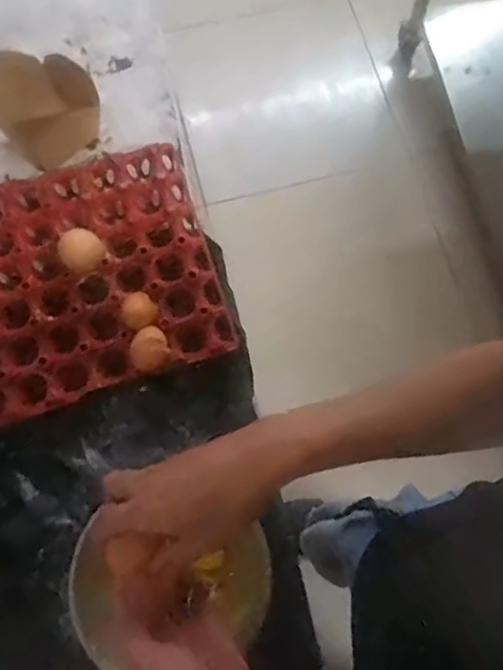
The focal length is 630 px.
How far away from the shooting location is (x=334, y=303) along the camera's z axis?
205.0 cm

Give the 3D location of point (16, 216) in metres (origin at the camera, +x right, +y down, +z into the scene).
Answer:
(-0.293, -0.150, 0.795)

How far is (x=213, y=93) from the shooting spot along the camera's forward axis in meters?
1.839

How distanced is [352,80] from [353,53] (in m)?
0.075

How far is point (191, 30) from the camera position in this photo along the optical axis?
5.778ft

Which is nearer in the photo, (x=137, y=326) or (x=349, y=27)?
(x=137, y=326)

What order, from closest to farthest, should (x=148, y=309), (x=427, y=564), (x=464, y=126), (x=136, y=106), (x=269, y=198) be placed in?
(x=427, y=564) → (x=148, y=309) → (x=136, y=106) → (x=464, y=126) → (x=269, y=198)

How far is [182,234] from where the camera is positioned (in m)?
0.763

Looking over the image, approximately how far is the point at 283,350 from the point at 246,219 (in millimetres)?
445

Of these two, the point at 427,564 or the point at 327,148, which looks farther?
the point at 327,148

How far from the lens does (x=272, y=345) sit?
2083mm

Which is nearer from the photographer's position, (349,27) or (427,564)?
(427,564)

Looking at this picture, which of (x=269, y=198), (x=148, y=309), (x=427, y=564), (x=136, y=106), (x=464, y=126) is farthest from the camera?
(x=269, y=198)

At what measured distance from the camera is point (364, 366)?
2.053 metres

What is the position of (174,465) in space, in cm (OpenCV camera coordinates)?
(-5.9, 9.9, 50.0)

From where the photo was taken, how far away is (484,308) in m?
1.745

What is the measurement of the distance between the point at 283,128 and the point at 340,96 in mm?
197

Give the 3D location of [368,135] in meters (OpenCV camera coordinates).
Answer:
(0.353, -0.605, 1.849)

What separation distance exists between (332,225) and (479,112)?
0.549 m

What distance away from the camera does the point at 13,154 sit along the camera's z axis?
848 mm

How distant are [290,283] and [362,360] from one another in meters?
0.344

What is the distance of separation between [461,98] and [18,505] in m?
1.524

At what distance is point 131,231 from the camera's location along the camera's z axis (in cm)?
79.2
